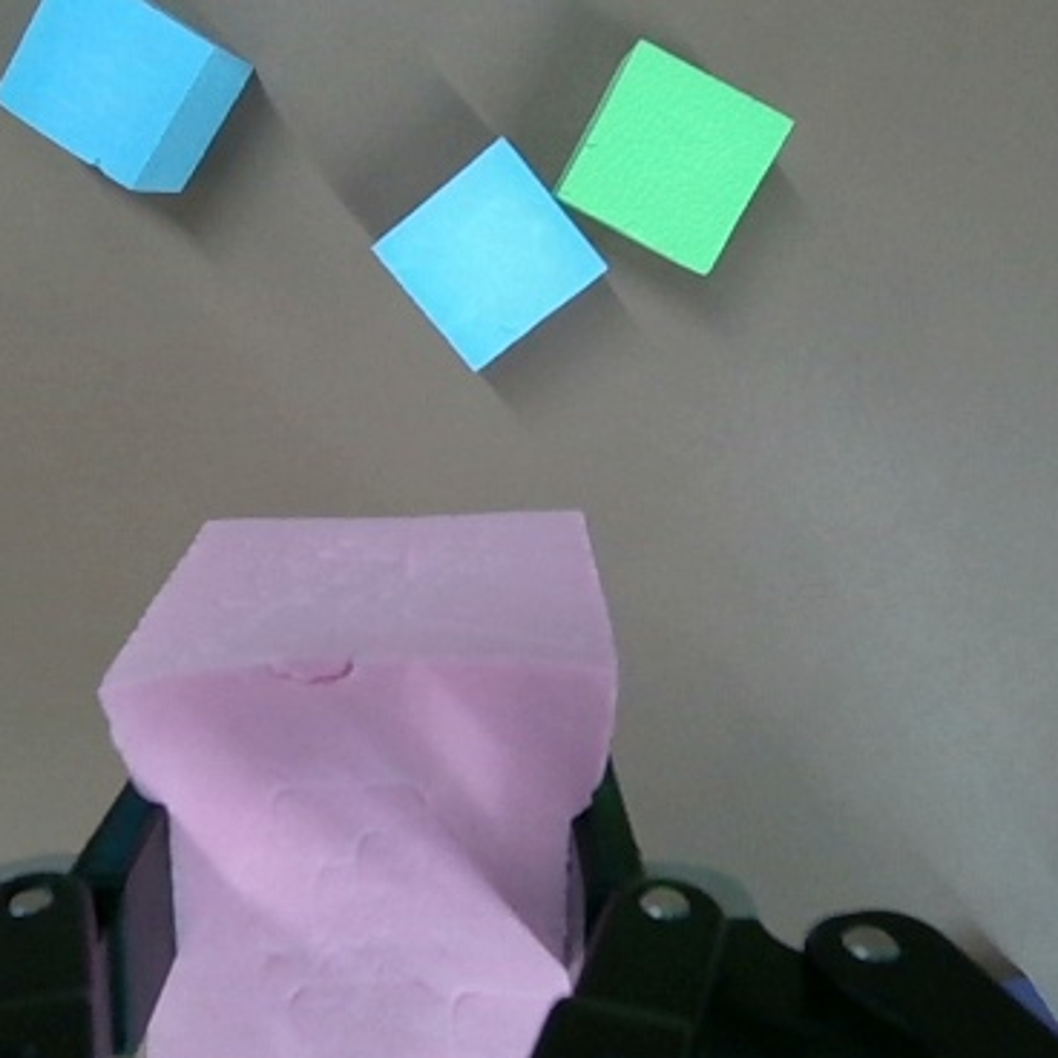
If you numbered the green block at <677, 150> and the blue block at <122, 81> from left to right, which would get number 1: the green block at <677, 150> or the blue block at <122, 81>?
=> the blue block
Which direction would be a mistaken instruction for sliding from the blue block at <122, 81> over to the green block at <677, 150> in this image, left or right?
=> left
